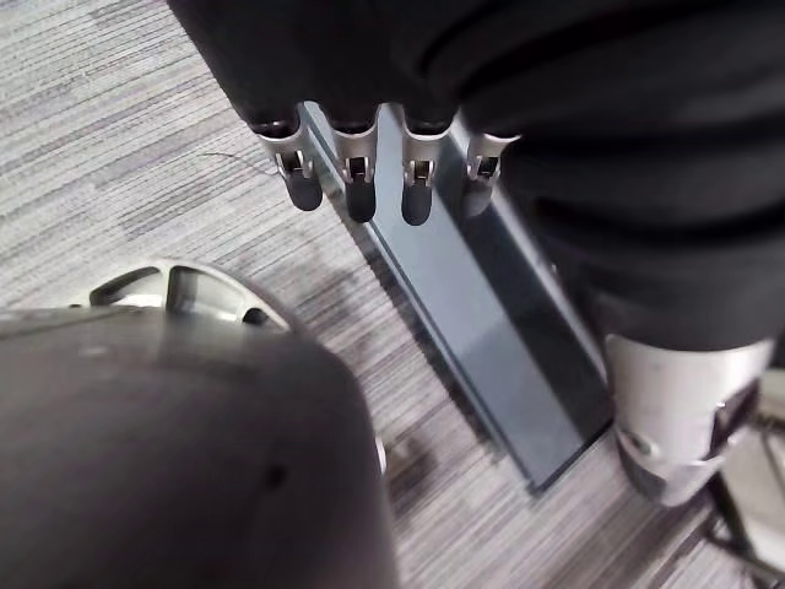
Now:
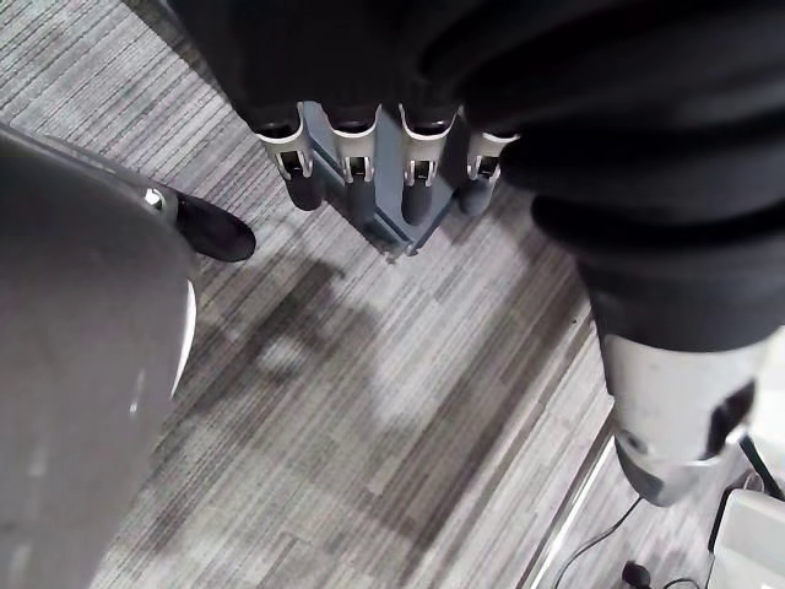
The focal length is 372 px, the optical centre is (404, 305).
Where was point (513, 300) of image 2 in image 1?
[604, 522]
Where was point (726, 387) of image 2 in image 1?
on the gripper
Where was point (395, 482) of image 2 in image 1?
out of view
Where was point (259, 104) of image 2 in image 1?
on the gripper
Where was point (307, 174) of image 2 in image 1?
on the gripper
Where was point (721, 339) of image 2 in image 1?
on the gripper
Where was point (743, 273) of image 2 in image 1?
on the gripper
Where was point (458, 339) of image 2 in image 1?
[544, 551]
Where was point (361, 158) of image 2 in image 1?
on the gripper
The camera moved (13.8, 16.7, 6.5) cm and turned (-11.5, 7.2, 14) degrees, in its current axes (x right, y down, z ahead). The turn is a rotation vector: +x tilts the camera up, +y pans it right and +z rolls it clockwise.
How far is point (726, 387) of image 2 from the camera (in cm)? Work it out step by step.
Match in image 1: it moves with the camera, so can't triangulate
Estimated depth ≈ 8.4 cm
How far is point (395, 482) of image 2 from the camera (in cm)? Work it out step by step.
Match in image 1: out of view, so can't triangulate
Estimated depth ≈ 66.1 cm
